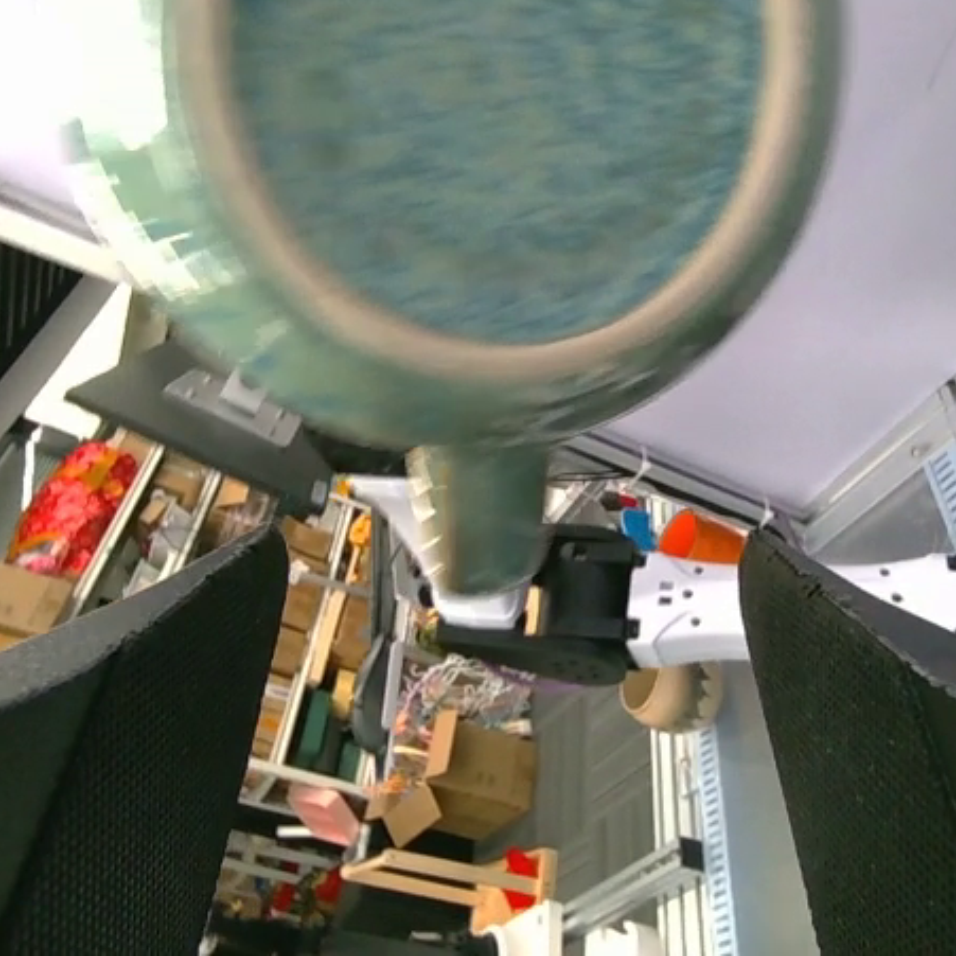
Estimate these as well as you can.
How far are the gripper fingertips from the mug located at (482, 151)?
about 7.0 cm
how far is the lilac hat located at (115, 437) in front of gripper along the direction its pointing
lilac hat not found
